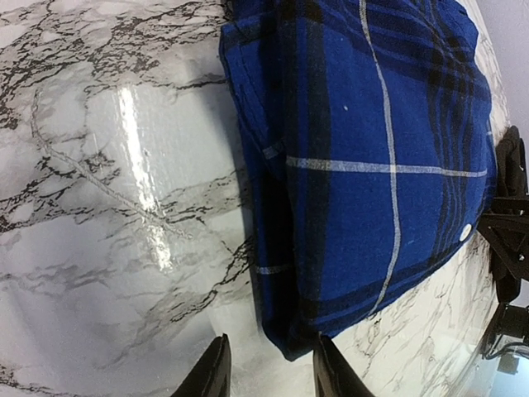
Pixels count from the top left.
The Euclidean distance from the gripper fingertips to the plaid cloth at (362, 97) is 94 mm.
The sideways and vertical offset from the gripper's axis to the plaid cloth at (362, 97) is 30 mm right and 84 mm up.
